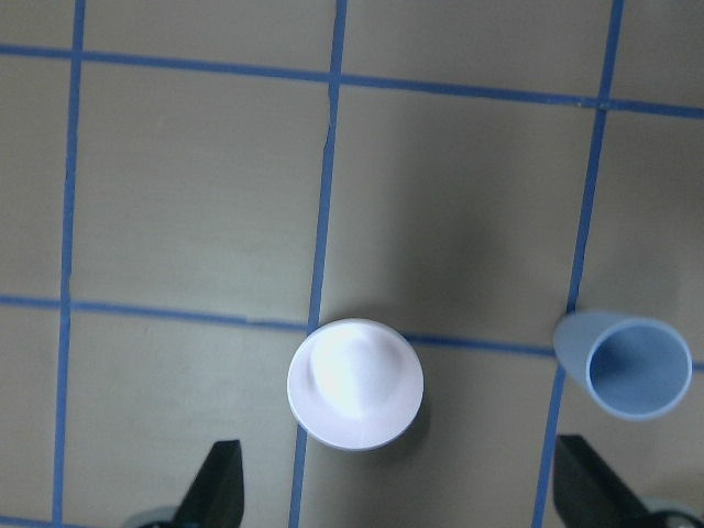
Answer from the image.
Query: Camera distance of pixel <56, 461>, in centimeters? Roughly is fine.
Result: approx. 53 centimeters
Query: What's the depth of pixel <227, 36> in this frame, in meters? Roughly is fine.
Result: approx. 0.47 meters
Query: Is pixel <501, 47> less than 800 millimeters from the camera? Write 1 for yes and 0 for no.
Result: 1
